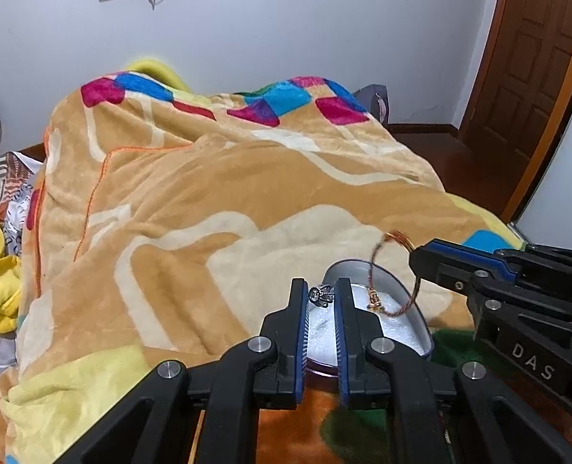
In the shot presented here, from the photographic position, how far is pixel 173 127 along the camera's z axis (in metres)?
0.48

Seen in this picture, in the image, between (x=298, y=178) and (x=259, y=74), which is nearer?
(x=298, y=178)

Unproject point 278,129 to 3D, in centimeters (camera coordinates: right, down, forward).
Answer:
(-2.1, -22.5, 62.8)

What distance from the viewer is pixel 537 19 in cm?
90.2

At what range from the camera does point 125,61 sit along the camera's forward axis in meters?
1.03

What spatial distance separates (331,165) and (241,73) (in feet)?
3.84

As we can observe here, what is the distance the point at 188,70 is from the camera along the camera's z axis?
1.18 meters

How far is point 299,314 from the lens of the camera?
0.316 feet

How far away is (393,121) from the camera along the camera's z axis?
5.758 feet

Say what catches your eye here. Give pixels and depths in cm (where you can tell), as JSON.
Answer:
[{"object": "big fuzzy blanket", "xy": [207, 202], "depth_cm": 28.8}, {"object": "small silver ring", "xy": [321, 296]}, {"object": "thin gold bracelet", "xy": [387, 279]}]

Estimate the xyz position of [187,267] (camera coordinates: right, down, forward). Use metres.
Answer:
(-0.083, 0.030, 0.236)

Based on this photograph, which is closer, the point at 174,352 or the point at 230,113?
the point at 174,352

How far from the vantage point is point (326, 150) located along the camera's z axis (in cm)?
57.4

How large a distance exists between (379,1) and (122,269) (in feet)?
5.41

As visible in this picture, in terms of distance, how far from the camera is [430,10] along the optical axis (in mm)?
1217

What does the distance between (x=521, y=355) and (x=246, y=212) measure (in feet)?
0.83

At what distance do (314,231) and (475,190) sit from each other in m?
1.58

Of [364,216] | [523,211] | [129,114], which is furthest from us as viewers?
[523,211]
